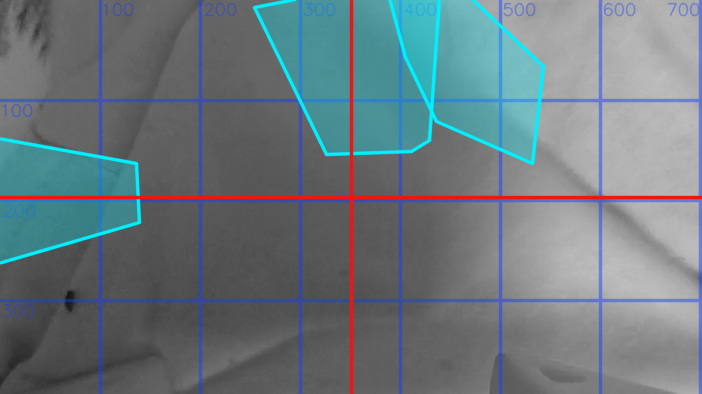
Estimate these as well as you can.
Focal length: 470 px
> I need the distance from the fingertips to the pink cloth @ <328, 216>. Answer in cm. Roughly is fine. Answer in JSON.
{"answer_cm": 3}
